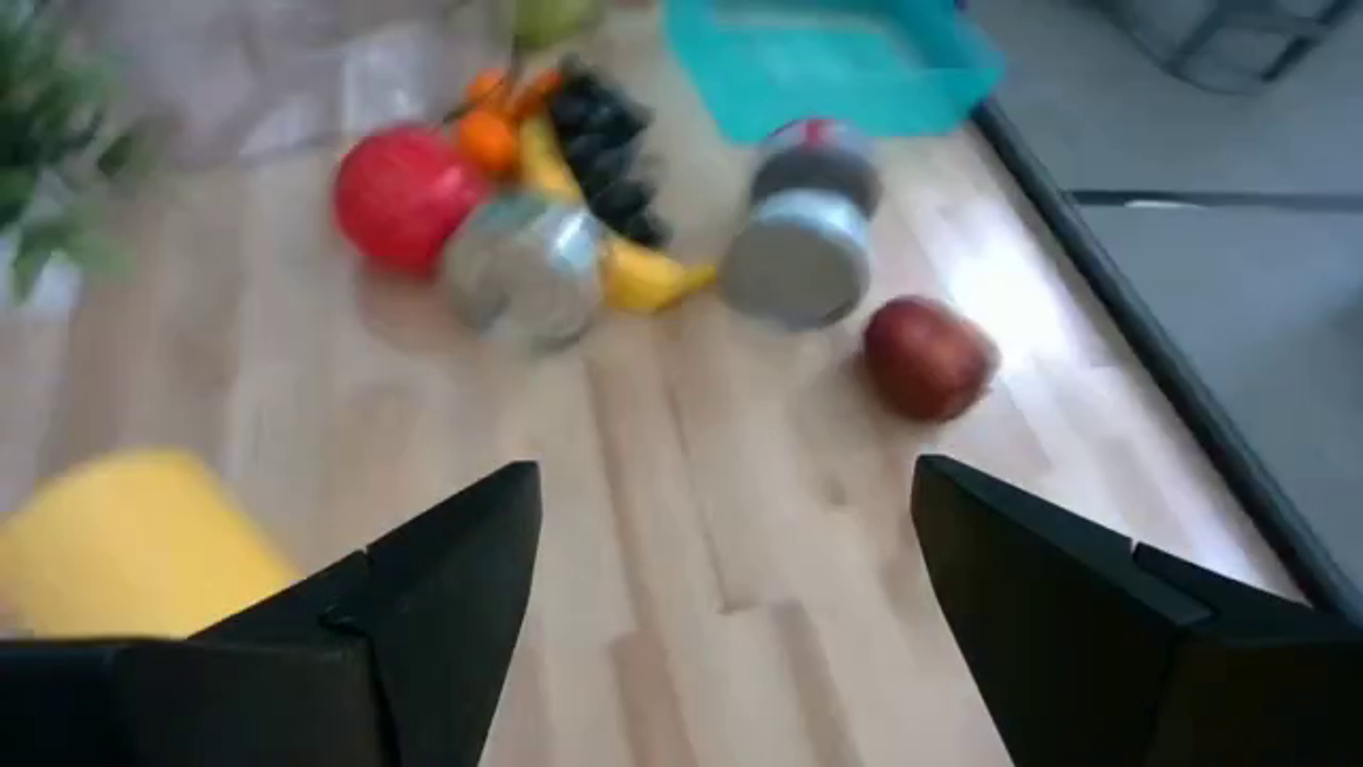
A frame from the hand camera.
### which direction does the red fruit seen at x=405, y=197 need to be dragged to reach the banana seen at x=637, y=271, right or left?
Right.

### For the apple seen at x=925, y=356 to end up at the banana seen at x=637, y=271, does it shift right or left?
Left.

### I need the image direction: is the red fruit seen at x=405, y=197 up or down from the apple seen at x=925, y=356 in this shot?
Up.

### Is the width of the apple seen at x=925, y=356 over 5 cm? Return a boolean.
True

